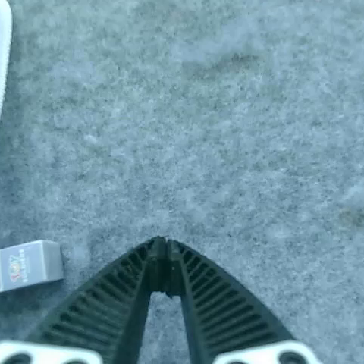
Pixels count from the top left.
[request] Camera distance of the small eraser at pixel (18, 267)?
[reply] 132 millimetres.
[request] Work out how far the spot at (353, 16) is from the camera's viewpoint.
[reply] 153 millimetres.
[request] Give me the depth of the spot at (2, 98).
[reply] 150 millimetres.
